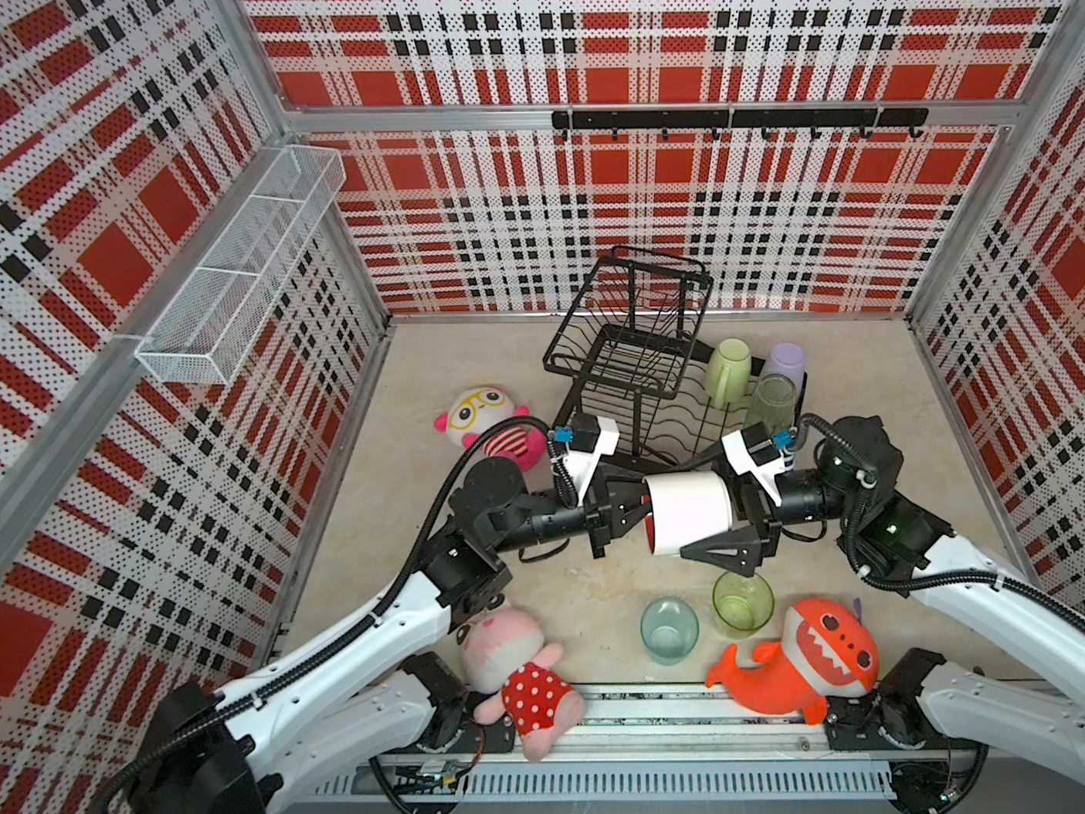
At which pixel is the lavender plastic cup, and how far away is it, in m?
(788, 357), 0.962 m
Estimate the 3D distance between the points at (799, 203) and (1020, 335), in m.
0.442
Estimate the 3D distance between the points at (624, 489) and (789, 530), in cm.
20.9
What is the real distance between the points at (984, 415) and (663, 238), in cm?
69.5
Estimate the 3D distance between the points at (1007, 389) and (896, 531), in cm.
60.4
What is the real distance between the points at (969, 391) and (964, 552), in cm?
68.2
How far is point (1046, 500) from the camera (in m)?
0.898
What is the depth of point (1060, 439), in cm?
86.6
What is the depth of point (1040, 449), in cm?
91.1
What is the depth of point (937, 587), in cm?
50.4
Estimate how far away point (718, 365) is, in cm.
99.9
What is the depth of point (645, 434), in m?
1.018
